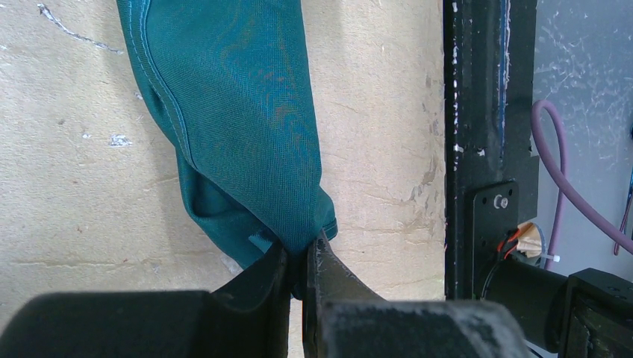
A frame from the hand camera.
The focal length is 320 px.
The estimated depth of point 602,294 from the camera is 209 mm.
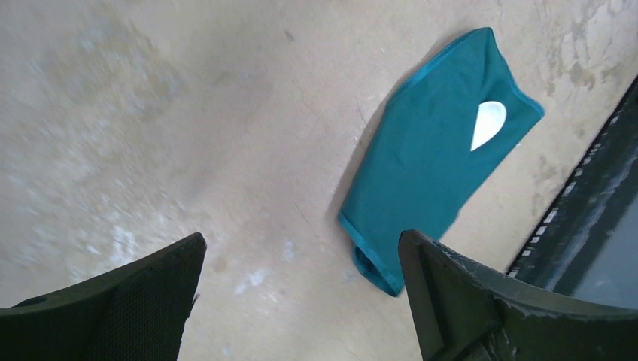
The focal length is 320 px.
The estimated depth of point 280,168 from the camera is 290 mm.
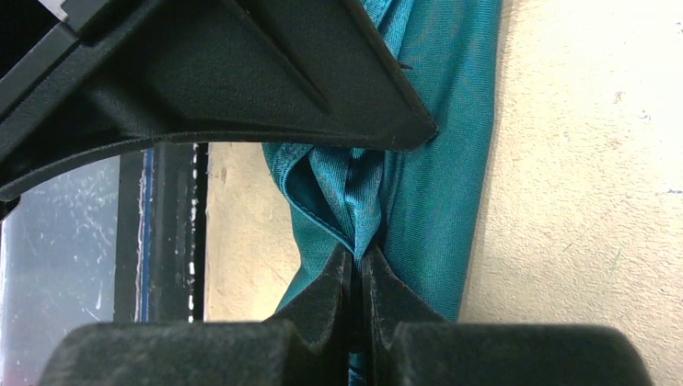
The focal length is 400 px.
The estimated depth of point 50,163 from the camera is 98 mm.
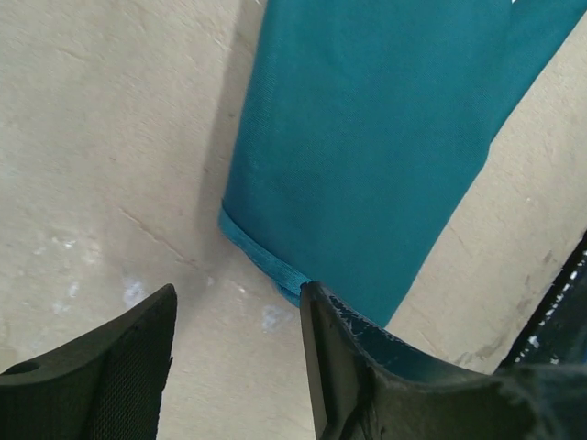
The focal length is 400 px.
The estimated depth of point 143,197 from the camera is 164 mm.
